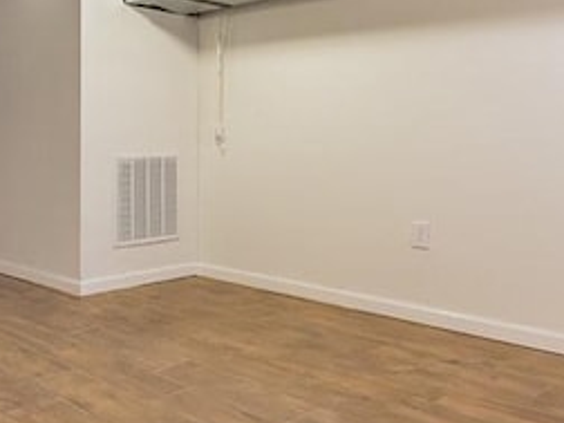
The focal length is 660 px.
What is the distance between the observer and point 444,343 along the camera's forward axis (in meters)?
3.58

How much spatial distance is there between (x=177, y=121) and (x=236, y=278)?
3.86 ft

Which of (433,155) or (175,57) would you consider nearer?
(433,155)

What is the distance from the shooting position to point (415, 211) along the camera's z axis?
3885 millimetres

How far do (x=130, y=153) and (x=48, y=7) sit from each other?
3.79 ft

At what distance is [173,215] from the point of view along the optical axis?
471cm

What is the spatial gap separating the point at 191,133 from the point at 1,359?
2.32 m

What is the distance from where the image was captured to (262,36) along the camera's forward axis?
4.41m

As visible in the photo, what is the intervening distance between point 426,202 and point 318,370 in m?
1.24

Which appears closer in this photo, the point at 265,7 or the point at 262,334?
the point at 262,334

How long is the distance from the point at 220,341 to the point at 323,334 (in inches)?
21.8

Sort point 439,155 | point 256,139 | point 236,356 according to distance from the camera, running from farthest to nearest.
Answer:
point 256,139 → point 439,155 → point 236,356

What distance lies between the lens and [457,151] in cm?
373

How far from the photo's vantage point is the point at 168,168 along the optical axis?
4.64 metres

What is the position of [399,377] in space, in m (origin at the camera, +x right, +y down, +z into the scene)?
(0.46, 0.68, 3.06)

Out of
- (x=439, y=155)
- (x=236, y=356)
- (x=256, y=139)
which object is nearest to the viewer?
(x=236, y=356)

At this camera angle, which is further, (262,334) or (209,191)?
(209,191)

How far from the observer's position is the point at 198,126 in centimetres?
481

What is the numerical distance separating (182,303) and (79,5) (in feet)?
6.54

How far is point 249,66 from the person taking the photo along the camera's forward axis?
4.50 m

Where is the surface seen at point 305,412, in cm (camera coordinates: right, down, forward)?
(6, 73, 260)

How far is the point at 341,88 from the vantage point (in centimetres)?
409

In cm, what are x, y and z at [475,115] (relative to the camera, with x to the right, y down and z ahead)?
(96, -52, 366)
